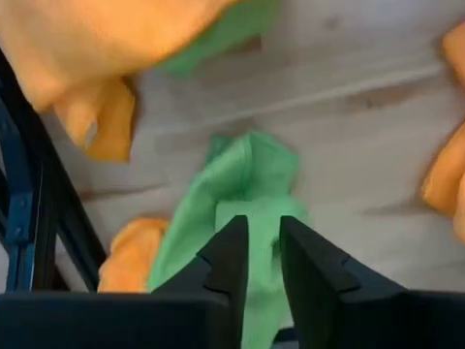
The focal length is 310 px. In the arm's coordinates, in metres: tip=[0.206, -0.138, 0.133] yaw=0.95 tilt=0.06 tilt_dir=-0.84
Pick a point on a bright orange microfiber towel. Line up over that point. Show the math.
Bright orange microfiber towel: at (77, 43)
Where the gripper would land: (254, 126)
Error right in the image ~ -0.097 m
Error up in the image ~ 0.061 m
Image right, in the arm's axes = (cos(yaw), sin(yaw)) = (cos(0.95), sin(0.95)) = (0.582, 0.813)
Image up, in the arm's axes = (-sin(yaw), cos(yaw)) = (-0.813, 0.582)
Move = error right * image right + error up * image up = -0.097 * (0.582, 0.813) + 0.061 * (-0.813, 0.582) = (-0.106, -0.043) m
Goal = tip + move = (0.206, -0.138) + (-0.106, -0.043) = (0.100, -0.181) m
Length of the move = sqrt((-0.106)**2 + (-0.043)**2) = 0.114 m
Lined up to begin with (within 0.02 m)? 0.114 >= 0.02, so no
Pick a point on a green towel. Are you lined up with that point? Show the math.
Green towel: at (241, 185)
Where the gripper would land: (254, 126)
Error right in the image ~ -0.010 m
Error up in the image ~ -0.036 m
Image right, in the arm's axes = (cos(yaw), sin(yaw)) = (cos(0.95), sin(0.95)) = (0.582, 0.813)
Image up, in the arm's axes = (-sin(yaw), cos(yaw)) = (-0.813, 0.582)
Move = error right * image right + error up * image up = -0.010 * (0.582, 0.813) + (-0.036) * (-0.813, 0.582) = (0.023, -0.029) m
Goal = tip + move = (0.206, -0.138) + (0.023, -0.029) = (0.229, -0.167) m
Length of the move = sqrt(0.023**2 + (-0.029)**2) = 0.037 m
Lined up (within 0.02 m)? 0.037 >= 0.02, so no
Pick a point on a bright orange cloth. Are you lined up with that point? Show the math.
Bright orange cloth: at (125, 268)
Where the gripper would land: (254, 126)
Error right in the image ~ -0.107 m
Error up in the image ~ -0.111 m
Image right, in the arm's axes = (cos(yaw), sin(yaw)) = (cos(0.95), sin(0.95)) = (0.582, 0.813)
Image up, in the arm's axes = (-sin(yaw), cos(yaw)) = (-0.813, 0.582)
Move = error right * image right + error up * image up = -0.107 * (0.582, 0.813) + (-0.111) * (-0.813, 0.582) = (0.028, -0.152) m
Goal = tip + move = (0.206, -0.138) + (0.028, -0.152) = (0.234, -0.290) m
Length of the move = sqrt(0.028**2 + (-0.152)**2) = 0.155 m
Lined up (within 0.02 m)? 0.155 >= 0.02, so no
